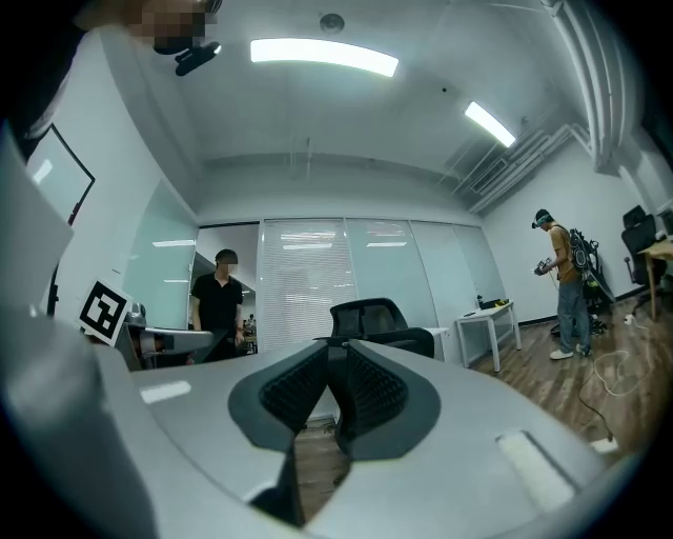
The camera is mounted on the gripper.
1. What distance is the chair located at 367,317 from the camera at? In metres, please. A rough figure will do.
0.6 metres or so.
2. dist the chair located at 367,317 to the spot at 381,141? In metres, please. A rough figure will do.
I'd say 2.5 metres.
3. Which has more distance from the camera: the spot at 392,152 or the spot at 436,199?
The spot at 436,199 is deeper.
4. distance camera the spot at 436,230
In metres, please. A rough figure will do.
Estimated at 2.4 metres.
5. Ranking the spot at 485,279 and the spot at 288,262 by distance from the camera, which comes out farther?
It would be the spot at 485,279.
